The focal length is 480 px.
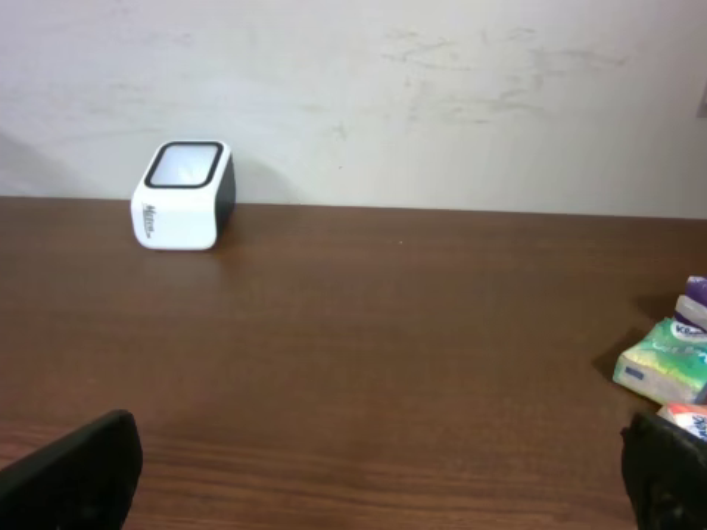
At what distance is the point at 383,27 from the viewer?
0.52 m

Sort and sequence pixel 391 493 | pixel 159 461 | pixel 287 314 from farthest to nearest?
pixel 287 314
pixel 159 461
pixel 391 493

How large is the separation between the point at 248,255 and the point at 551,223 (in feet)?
1.20

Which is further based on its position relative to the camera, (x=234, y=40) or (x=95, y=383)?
(x=234, y=40)

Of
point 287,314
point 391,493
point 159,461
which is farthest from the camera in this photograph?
point 287,314

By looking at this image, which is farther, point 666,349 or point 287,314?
point 287,314

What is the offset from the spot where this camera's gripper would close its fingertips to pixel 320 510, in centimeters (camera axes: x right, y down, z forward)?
(-2.2, 10.0, 16.8)

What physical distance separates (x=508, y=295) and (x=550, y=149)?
22.6 cm

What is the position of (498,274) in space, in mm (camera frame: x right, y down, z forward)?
(146, 10, 476)

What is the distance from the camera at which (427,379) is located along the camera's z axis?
0.35 metres

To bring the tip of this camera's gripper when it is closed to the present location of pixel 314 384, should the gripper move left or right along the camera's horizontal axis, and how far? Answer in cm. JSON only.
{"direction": "left", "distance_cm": 3.2}

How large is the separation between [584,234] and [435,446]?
1.207 ft

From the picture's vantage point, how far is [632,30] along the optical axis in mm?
492

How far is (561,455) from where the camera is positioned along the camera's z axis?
28.7cm

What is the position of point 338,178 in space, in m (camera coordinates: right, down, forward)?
(-0.019, -0.110, 0.613)

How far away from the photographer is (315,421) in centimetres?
31.7

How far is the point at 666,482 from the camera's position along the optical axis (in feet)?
0.26

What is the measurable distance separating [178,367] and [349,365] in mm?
129

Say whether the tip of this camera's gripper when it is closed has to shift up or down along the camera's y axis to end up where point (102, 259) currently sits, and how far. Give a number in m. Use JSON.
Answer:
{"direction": "up", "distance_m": 0.040}

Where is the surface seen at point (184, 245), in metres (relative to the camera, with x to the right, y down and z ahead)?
(-0.181, -0.021, 0.523)

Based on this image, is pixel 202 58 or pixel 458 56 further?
pixel 202 58

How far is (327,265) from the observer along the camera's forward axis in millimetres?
495

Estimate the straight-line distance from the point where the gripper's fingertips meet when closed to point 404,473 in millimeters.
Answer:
207

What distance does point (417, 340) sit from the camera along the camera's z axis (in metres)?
0.39

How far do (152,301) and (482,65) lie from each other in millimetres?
424

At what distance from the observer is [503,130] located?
559 millimetres

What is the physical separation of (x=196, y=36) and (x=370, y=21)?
0.20 m
